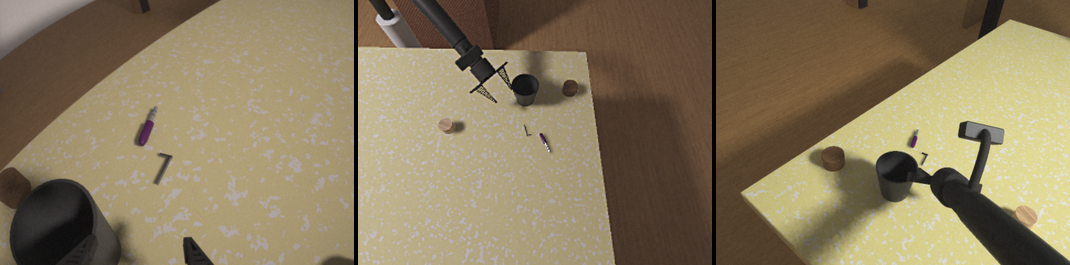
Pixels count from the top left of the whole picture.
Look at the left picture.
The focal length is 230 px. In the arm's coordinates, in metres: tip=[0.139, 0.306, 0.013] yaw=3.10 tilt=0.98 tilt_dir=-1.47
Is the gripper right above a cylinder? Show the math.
Cylinder: at (11, 188)
Going straight down, the gripper lands at: (163, 260)
Gap right in the picture ≈ -0.187 m
Gap up in the picture ≈ 0.070 m
Picture right, in the arm's axes = (cos(yaw), sin(yaw)) = (cos(3.10), sin(3.10)) = (-0.999, 0.042)
Picture up, in the arm's axes = (-sin(yaw), cos(yaw)) = (-0.042, -0.999)
Move = gap right × picture right + gap up × picture up = -0.187 × (-0.999, 0.042) + 0.070 × (-0.042, -0.999) = (0.184, -0.078) m
New position = tip + move = (0.139, 0.306) + (0.184, -0.078) = (0.323, 0.228) m
Distance to move = √(0.184² + (-0.078)²) = 0.200 m
Lined up (within 0.02 m)? 0.200 ≥ 0.02, so no
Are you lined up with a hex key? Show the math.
Hex key: at (164, 167)
Going straight down, the gripper lands at: (163, 260)
Gap right in the picture ≈ 0.003 m
Gap up in the picture ≈ 0.100 m
Picture right, in the arm's axes = (cos(yaw), sin(yaw)) = (cos(3.10), sin(3.10)) = (-0.999, 0.042)
Picture up, in the arm's axes = (-sin(yaw), cos(yaw)) = (-0.042, -0.999)
Move = gap right × picture right + gap up × picture up = 0.003 × (-0.999, 0.042) + 0.100 × (-0.042, -0.999) = (-0.007, -0.100) m
New position = tip + move = (0.139, 0.306) + (-0.007, -0.100) = (0.132, 0.206) m
Distance to move = √((-0.007)² + (-0.100)²) = 0.100 m
Lined up (within 0.02 m)? 0.100 ≥ 0.02, so no
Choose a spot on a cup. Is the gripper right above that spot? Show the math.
Cup: at (60, 225)
Going straight down, the gripper lands at: (163, 260)
Gap right in the picture ≈ -0.096 m
Gap up in the picture ≈ 0.026 m
Picture right, in the arm's axes = (cos(yaw), sin(yaw)) = (cos(3.10), sin(3.10)) = (-0.999, 0.042)
Picture up, in the arm's axes = (-sin(yaw), cos(yaw)) = (-0.042, -0.999)
Move = gap right × picture right + gap up × picture up = -0.096 × (-0.999, 0.042) + 0.026 × (-0.042, -0.999) = (0.095, -0.030) m
New position = tip + move = (0.139, 0.306) + (0.095, -0.030) = (0.234, 0.276) m
Distance to move = √(0.095² + (-0.030)²) = 0.100 m
Lined up (within 0.02 m)? 0.100 ≥ 0.02, so no
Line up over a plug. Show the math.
Plug: at (147, 128)
Going straight down, the gripper lands at: (163, 260)
Gap right in the picture ≈ -0.017 m
Gap up in the picture ≈ 0.155 m
Picture right, in the arm's axes = (cos(yaw), sin(yaw)) = (cos(3.10), sin(3.10)) = (-0.999, 0.042)
Picture up, in the arm's axes = (-sin(yaw), cos(yaw)) = (-0.042, -0.999)
Move = gap right × picture right + gap up × picture up = -0.017 × (-0.999, 0.042) + 0.155 × (-0.042, -0.999) = (0.010, -0.156) m
New position = tip + move = (0.139, 0.306) + (0.010, -0.156) = (0.149, 0.150) m
Distance to move = √(0.010² + (-0.156)²) = 0.156 m
Lined up before moving (within 0.02 m)? 0.156 ≥ 0.02, so no
